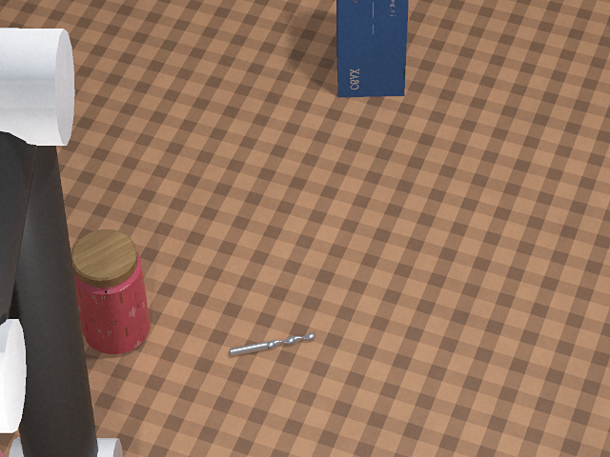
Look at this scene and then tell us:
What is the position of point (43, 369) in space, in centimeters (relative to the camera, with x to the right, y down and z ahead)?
(-20.5, 11.1, 131.0)

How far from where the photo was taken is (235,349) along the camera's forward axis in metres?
1.67

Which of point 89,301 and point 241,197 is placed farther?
point 241,197

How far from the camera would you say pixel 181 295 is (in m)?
1.73

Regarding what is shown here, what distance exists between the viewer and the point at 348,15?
71.11 inches

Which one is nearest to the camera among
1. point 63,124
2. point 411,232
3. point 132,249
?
point 63,124

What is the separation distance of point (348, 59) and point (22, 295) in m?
0.70

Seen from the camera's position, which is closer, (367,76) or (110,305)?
(110,305)

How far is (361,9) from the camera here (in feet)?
5.90

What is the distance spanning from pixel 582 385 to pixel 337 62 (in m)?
0.47

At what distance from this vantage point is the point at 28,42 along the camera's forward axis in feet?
3.74

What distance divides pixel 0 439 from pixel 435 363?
17.03 inches

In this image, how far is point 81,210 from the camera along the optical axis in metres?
1.80

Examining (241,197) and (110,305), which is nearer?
(110,305)

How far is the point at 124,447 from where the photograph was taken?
1610 mm

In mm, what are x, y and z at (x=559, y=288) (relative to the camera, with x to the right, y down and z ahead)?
(263, 62, 1725)

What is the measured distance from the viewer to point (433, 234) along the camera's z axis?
1.77m

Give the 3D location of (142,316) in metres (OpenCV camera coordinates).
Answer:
(-0.161, 0.087, 1.657)

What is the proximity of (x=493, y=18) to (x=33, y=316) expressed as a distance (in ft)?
2.92

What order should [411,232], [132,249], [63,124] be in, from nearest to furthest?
1. [63,124]
2. [132,249]
3. [411,232]

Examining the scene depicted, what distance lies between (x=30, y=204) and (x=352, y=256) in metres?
0.61

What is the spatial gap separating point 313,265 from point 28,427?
47.1 cm

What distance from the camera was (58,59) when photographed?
1.14 m
